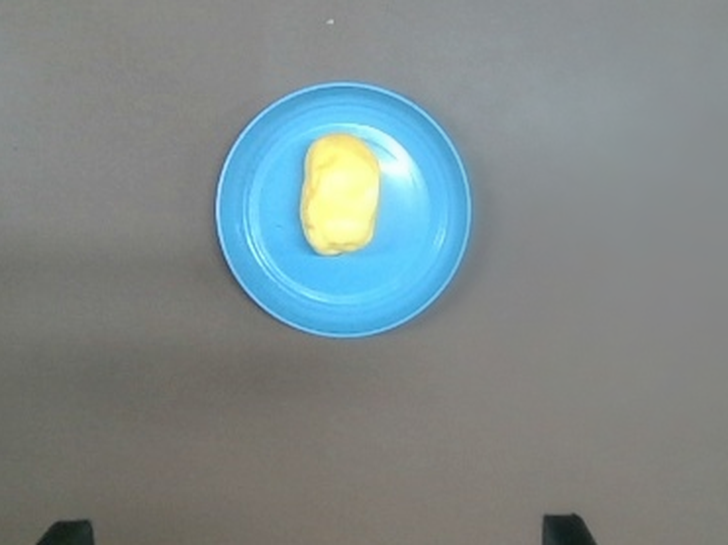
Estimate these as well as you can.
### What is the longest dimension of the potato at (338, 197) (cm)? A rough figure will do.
9

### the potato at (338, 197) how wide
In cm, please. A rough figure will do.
6

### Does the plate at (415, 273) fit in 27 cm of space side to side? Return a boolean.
True

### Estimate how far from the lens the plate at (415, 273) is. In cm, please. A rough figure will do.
60

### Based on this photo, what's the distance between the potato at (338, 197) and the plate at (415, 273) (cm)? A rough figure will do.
10

